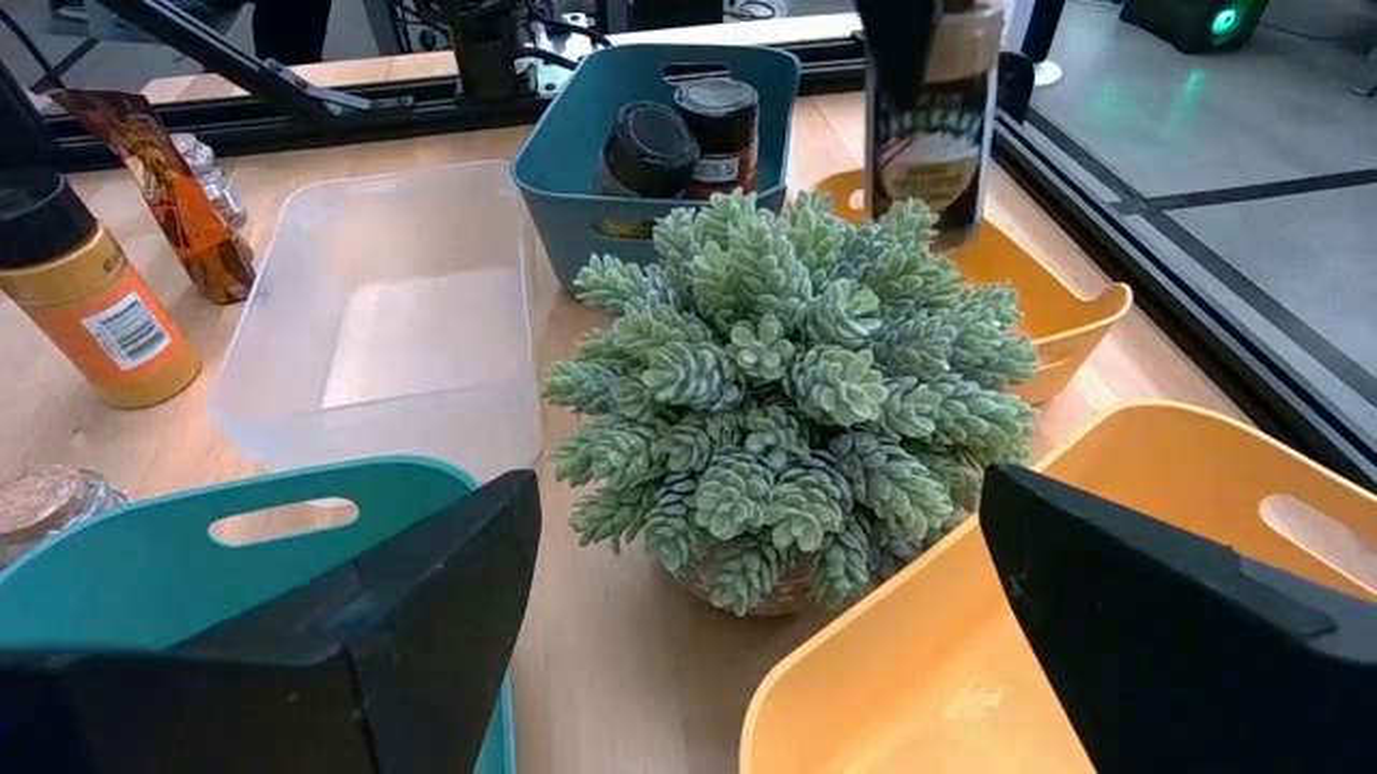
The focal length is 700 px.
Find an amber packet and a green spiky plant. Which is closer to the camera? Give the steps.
Amber packet: pixel (117, 117), depth ≈ 35.8 cm
Green spiky plant: pixel (790, 377), depth ≈ 18.9 cm
Comparison: 18.9 < 35.8
Answer: green spiky plant
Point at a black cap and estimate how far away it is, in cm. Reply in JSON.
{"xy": [46, 216], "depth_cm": 29.3}
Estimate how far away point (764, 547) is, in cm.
18.8
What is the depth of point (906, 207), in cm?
22.9
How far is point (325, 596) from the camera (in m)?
0.07
